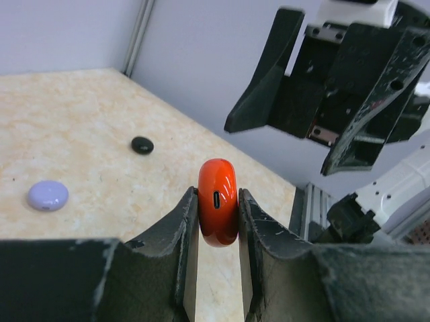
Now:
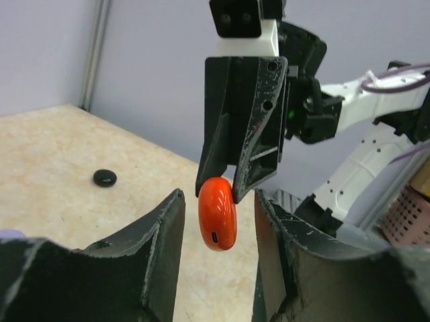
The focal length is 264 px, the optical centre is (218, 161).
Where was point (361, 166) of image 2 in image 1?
[414, 171]
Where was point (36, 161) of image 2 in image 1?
[80, 119]
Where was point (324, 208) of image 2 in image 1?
[366, 210]
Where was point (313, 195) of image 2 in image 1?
[355, 194]
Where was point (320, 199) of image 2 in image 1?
[362, 200]
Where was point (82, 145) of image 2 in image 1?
[123, 110]
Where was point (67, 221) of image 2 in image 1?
[105, 181]
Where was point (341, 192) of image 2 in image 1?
[389, 196]
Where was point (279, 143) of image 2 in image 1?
moved
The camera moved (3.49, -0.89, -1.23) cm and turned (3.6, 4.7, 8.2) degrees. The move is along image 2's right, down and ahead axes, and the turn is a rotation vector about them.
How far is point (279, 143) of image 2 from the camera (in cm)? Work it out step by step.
Same point in image 1: it moved, so can't triangulate
Estimated depth ≈ 23.0 cm
